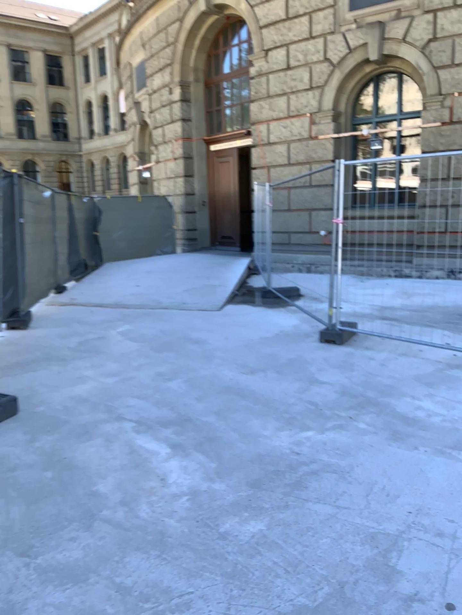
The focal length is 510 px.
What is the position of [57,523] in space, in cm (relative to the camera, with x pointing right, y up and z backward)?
(-81, -101, -238)

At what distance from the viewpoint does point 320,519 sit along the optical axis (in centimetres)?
240

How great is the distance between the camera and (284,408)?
3.80m

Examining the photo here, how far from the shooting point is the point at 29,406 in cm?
386

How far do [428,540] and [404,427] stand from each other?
1247 millimetres

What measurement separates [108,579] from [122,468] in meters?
0.90

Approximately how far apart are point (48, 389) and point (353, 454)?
8.27 feet

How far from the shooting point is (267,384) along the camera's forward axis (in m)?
4.33

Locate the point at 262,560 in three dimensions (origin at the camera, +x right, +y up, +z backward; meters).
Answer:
(0.12, -1.05, -2.12)

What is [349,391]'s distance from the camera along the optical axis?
4.14 meters

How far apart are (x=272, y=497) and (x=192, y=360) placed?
8.26 ft

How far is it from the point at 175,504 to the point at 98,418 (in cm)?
129

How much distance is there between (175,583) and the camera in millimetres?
1986

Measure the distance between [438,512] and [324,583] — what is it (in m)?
0.78

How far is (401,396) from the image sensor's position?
4.01 m

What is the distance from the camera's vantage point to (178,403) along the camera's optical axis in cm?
389

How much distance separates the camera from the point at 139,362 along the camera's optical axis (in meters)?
4.93

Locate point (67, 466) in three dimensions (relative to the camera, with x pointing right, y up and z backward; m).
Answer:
(-0.94, -0.91, -2.93)
